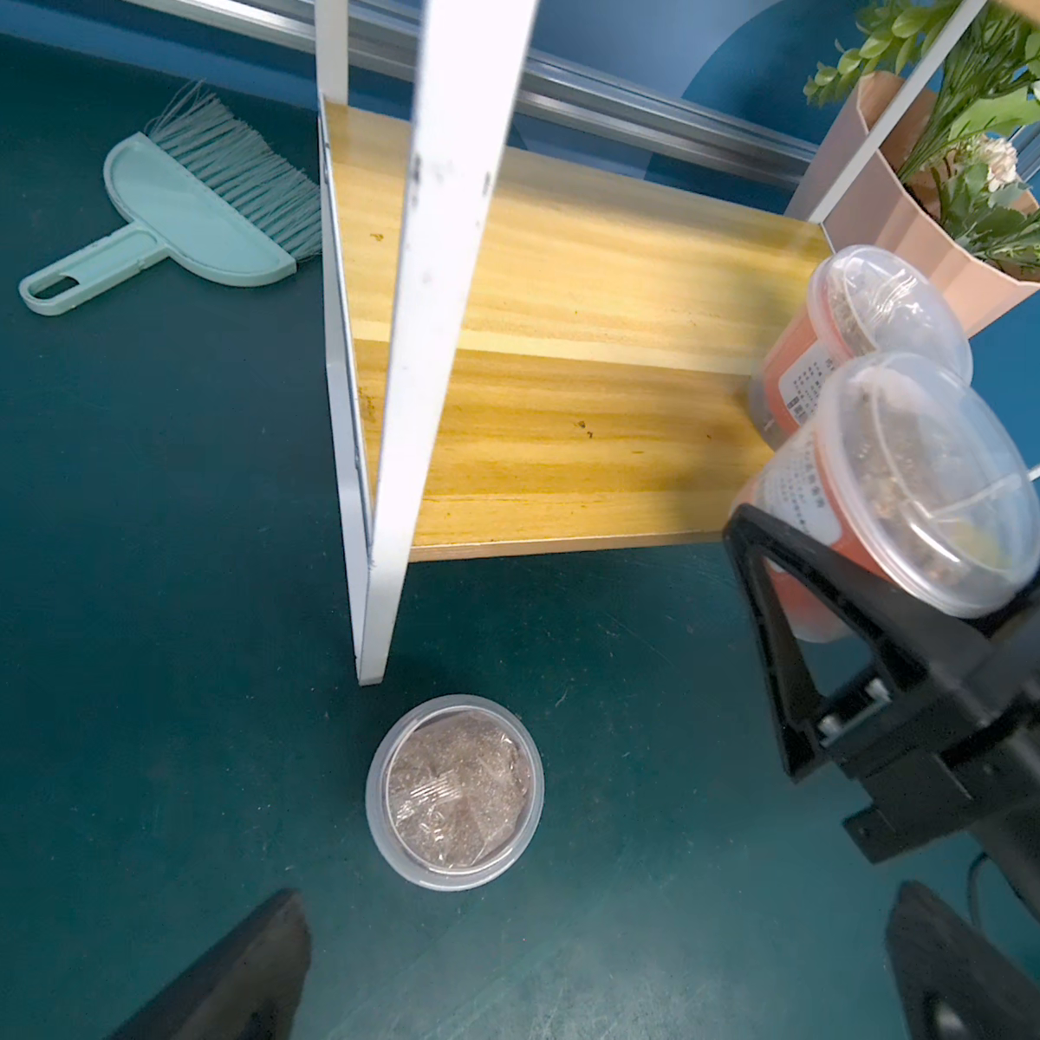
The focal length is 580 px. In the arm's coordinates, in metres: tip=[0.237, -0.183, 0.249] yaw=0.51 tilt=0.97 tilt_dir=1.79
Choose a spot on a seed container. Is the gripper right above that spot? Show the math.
Seed container: pixel (919, 485)
Going straight down, the gripper lands at: (432, 870)
Gap right in the image ≈ 0.093 m
Gap up in the image ≈ 0.091 m
Image right, in the arm's axes = (cos(yaw), sin(yaw)) = (cos(0.51), sin(0.51)) = (0.873, 0.488)
Image up, in the arm's axes = (-sin(yaw), cos(yaw)) = (-0.488, 0.873)
Move = gap right × image right + gap up × image up = 0.093 × (0.873, 0.488) + 0.091 × (-0.488, 0.873) = (0.037, 0.125) m
Target = tip + move = (0.237, -0.183) + (0.037, 0.125) = (0.274, -0.058) m
Length of the move = √(0.037² + 0.125²) = 0.130 m
Lined up (within 0.02 m)? 0.130 ≥ 0.02, so no
